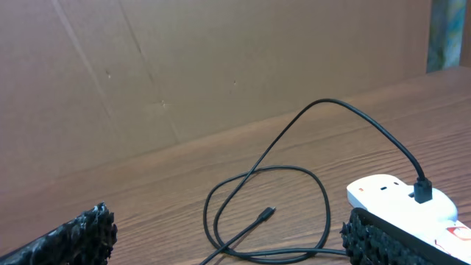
Horizontal alignment with the white adapter requires moving which way, left or right? -> Right.
Advance the TCP 0.2 meters along its approach direction: would it remain short of the white adapter? -> No.
